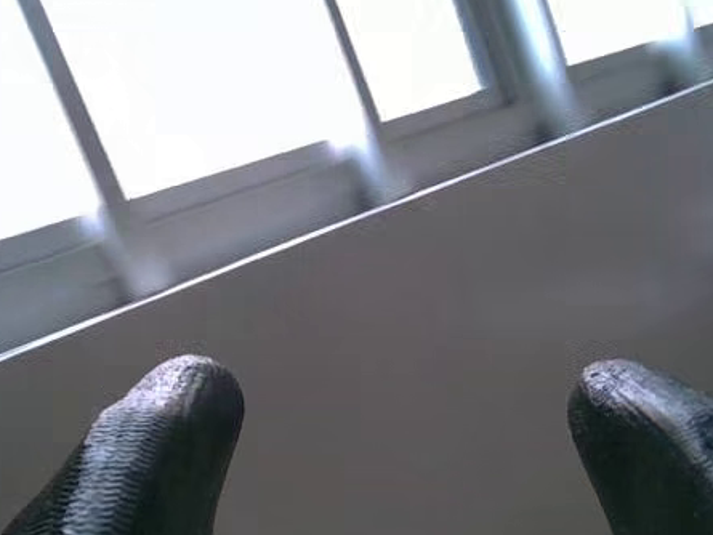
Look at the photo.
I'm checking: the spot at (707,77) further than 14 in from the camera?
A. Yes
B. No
A
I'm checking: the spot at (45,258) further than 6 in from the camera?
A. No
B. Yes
B
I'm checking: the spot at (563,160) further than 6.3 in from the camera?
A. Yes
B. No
A
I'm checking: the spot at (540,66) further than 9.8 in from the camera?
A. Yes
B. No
A
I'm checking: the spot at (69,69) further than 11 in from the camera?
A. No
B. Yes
B
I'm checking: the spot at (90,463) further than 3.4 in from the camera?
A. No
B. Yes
A
